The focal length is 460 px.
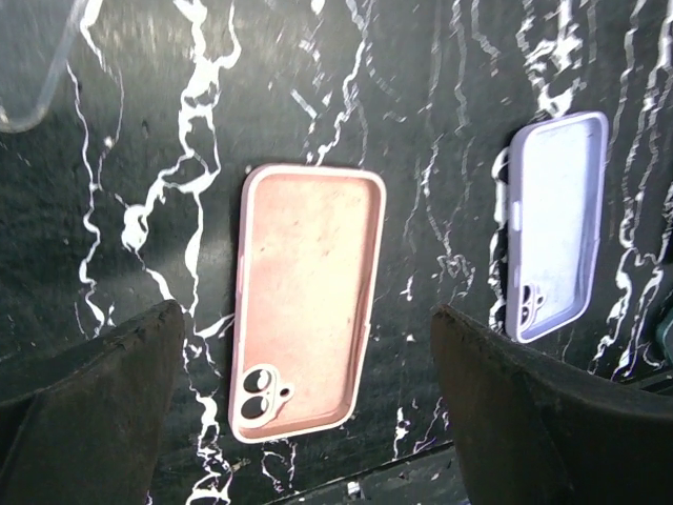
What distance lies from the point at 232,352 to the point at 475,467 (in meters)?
0.158

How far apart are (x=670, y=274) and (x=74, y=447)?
0.478 metres

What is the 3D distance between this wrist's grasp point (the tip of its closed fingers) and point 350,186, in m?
0.106

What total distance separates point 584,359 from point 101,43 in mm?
410

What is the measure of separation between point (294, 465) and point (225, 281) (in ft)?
0.442

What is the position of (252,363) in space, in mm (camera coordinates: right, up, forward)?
(-45, -60, 242)

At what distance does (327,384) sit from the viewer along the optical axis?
0.270 m

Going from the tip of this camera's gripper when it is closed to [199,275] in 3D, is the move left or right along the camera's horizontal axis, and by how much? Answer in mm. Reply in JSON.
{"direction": "left", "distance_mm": 56}

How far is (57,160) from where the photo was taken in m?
0.177

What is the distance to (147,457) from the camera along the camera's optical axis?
11.2cm

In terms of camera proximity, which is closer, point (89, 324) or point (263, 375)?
point (89, 324)

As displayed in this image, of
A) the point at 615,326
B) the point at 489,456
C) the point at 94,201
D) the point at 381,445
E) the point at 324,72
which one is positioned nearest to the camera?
the point at 489,456

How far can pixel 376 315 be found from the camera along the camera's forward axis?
0.276 meters

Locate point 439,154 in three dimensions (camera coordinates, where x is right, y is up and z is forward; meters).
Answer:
(0.058, 0.056, 0.261)

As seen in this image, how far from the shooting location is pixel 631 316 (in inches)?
15.93

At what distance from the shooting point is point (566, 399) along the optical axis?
0.073 m

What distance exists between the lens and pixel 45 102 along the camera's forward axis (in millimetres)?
169

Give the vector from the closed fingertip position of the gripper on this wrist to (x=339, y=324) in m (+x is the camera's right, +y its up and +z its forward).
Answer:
(0.012, -0.022, 0.112)

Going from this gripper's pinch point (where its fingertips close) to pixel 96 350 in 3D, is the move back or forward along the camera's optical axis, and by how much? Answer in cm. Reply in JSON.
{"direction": "back", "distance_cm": 5.4}

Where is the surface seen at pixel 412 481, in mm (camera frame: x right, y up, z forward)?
(57, -171, 341)

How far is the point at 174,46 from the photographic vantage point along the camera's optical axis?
185mm

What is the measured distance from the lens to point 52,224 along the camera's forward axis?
18.2cm

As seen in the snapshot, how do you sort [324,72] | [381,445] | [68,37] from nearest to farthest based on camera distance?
[68,37] → [324,72] → [381,445]

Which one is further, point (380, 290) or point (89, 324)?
point (380, 290)

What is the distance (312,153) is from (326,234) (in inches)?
1.68

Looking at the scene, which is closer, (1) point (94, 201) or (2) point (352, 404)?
(1) point (94, 201)

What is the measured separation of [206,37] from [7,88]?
0.079m
